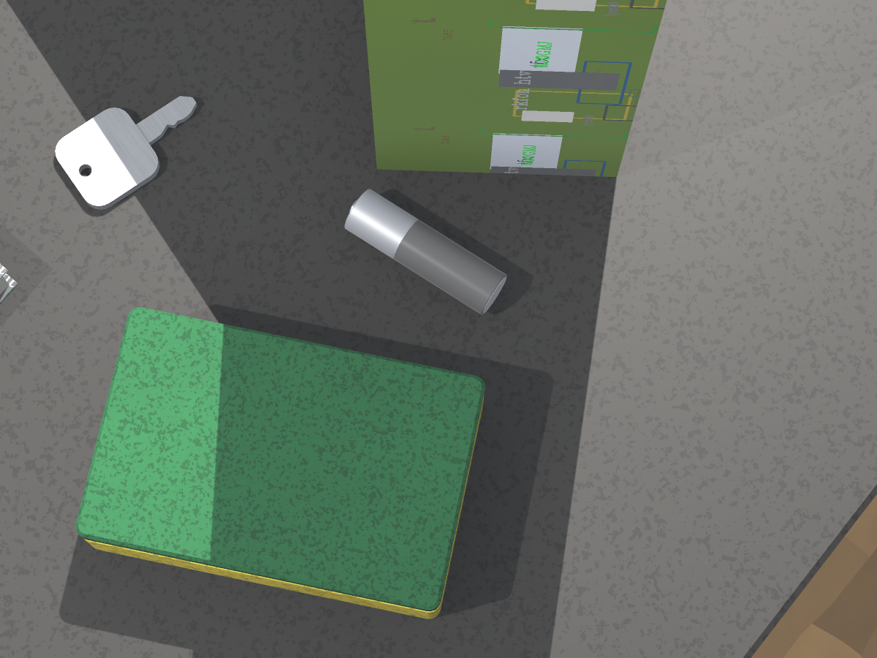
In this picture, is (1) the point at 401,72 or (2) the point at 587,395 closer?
(1) the point at 401,72

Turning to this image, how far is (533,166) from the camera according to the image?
25.36 inches

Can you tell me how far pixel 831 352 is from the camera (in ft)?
2.10

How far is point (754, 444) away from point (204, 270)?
6.88 inches

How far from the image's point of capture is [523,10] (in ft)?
1.72

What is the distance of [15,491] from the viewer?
2.064 feet

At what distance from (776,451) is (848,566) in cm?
92.2

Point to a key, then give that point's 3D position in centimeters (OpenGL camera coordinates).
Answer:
(118,151), at (-9.9, 5.5, -65.0)

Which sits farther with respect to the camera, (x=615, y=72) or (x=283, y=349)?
(x=283, y=349)

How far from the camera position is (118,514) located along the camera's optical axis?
0.60m

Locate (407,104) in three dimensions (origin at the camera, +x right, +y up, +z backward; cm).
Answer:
(-0.9, 6.3, -59.4)

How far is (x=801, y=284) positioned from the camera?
0.65 metres

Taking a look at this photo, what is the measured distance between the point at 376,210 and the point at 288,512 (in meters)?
0.10

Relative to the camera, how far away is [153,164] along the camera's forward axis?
0.65 meters

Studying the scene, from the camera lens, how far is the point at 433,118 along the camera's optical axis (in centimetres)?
60.4

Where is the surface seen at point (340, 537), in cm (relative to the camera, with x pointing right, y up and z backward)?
(-2.8, -5.9, -59.8)

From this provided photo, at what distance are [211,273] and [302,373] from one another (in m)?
0.06

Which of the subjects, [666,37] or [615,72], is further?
[666,37]
